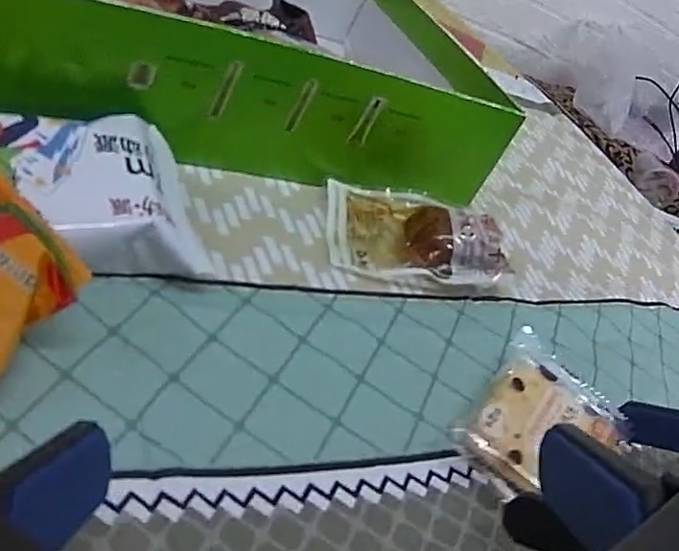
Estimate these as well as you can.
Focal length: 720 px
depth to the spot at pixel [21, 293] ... 187 millimeters
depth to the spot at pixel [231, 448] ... 215 millimeters
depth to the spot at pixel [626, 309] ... 418 millimeters
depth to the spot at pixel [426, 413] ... 267 millimeters
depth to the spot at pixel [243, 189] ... 325 millimeters
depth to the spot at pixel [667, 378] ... 374 millimeters
